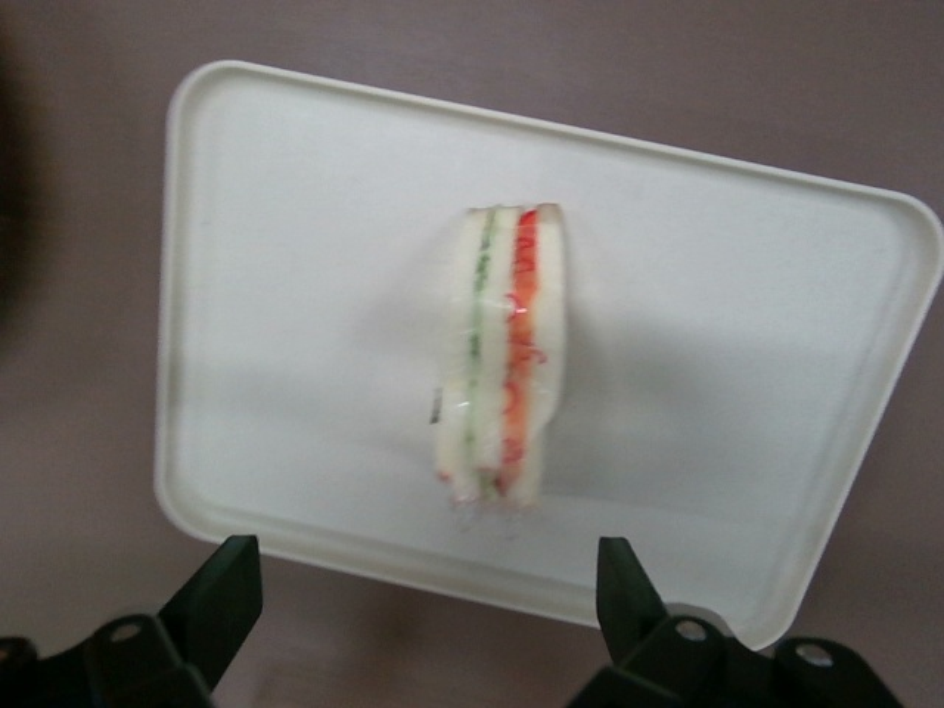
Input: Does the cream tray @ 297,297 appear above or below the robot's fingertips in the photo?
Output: The cream tray @ 297,297 appears above the robot's fingertips in the photo.
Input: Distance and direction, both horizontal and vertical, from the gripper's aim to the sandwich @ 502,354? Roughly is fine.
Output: I'd say 2 centimeters right and 4 centimeters up.
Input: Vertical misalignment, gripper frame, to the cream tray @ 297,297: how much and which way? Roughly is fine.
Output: 6 centimeters up in the tool frame.
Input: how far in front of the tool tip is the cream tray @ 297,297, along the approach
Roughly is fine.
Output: That'd be 16 centimeters.
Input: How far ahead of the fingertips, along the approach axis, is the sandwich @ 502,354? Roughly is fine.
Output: About 8 centimeters.
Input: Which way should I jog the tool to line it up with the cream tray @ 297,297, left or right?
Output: left
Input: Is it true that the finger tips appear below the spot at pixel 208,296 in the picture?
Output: Yes.
